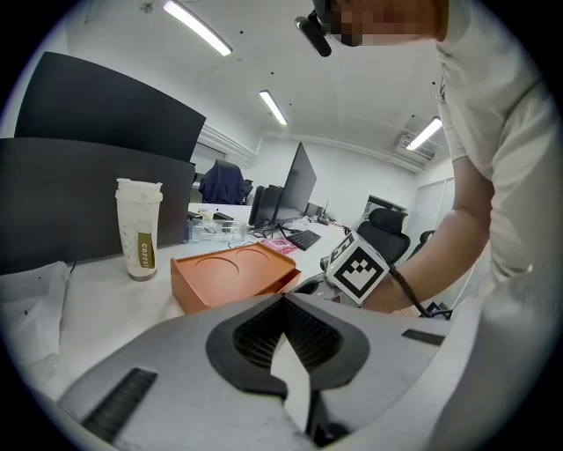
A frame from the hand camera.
Locate any box with one point.
[231, 277]
